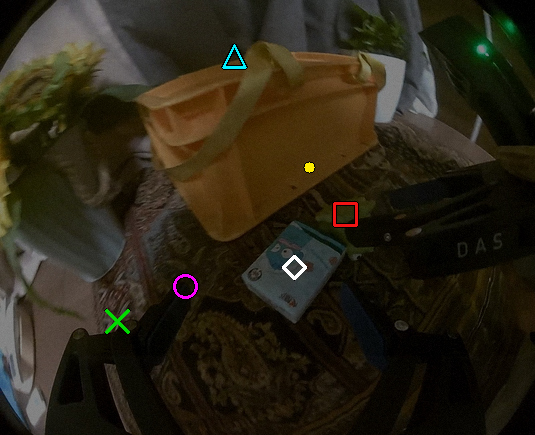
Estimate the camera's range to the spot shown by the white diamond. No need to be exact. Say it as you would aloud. Fifteen centimetres
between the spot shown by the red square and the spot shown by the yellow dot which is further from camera The spot shown by the yellow dot
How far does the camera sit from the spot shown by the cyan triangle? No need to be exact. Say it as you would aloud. Twenty-seven centimetres
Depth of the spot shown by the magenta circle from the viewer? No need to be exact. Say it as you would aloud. Ten centimetres
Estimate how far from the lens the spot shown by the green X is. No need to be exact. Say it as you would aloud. Sixteen centimetres
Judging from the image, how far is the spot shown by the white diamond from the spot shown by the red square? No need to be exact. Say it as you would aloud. Six centimetres
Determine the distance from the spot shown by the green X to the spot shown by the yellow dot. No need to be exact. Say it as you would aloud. Twenty-eight centimetres
